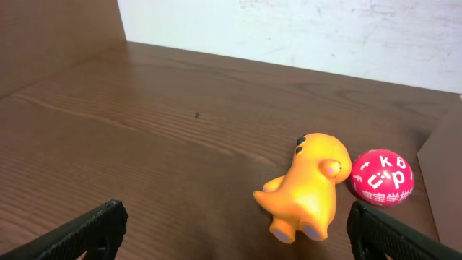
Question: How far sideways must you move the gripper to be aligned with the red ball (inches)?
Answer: right: 6.2

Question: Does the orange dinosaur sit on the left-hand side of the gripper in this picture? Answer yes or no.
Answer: no

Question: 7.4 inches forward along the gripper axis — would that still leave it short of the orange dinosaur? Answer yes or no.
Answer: no

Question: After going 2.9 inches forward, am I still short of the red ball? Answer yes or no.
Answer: yes

